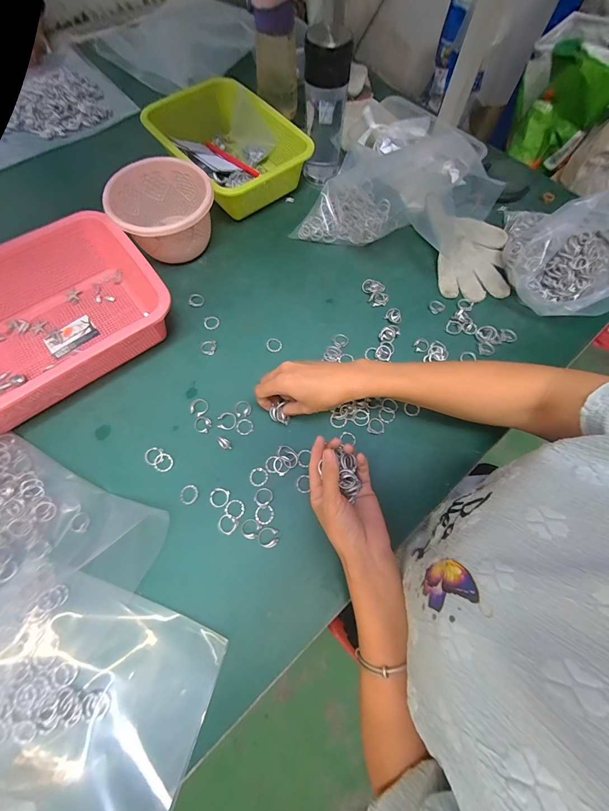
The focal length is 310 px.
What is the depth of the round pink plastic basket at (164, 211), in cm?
47.7
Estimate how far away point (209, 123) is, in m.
0.516
